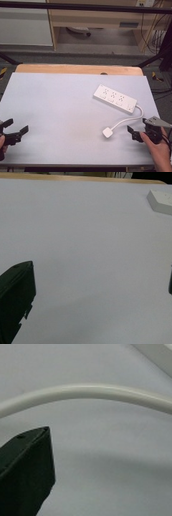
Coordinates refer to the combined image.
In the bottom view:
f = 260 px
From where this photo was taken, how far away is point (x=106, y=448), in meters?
0.155 m
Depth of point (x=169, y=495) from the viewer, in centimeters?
12.8 cm
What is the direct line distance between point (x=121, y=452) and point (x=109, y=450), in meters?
0.007 m
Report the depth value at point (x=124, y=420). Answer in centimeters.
16.5 cm
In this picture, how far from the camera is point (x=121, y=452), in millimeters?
151 mm
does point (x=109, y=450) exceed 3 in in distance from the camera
Yes
